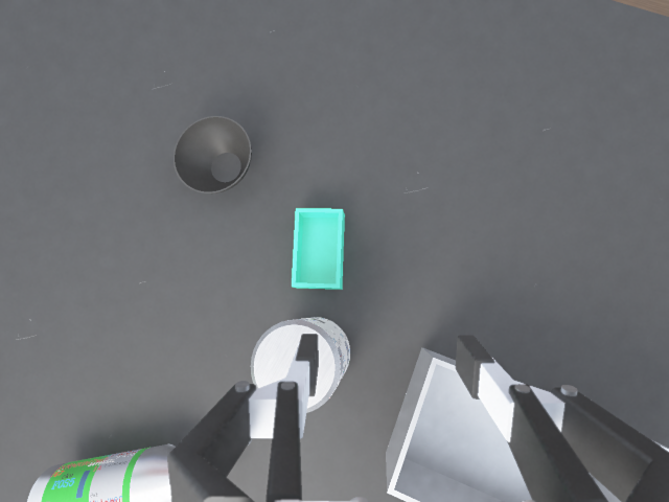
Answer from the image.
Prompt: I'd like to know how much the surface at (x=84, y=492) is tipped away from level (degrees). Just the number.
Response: 21

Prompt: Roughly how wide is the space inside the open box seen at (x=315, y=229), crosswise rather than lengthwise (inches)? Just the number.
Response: 1.7

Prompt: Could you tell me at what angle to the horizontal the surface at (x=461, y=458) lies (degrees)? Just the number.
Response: 0

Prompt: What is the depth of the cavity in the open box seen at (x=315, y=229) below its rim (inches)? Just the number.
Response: 0.9

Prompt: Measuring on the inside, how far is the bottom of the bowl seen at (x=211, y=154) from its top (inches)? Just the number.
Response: 1.5

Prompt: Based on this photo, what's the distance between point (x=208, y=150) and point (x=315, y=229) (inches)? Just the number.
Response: 6.3

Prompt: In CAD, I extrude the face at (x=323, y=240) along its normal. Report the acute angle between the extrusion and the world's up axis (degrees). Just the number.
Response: 0

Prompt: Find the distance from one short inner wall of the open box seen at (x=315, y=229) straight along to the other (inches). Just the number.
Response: 3.0

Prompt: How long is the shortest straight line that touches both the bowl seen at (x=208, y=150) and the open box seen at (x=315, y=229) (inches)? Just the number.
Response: 2.6

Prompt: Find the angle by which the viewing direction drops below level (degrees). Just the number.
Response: 79

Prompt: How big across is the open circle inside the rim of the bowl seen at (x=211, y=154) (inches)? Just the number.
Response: 3.4

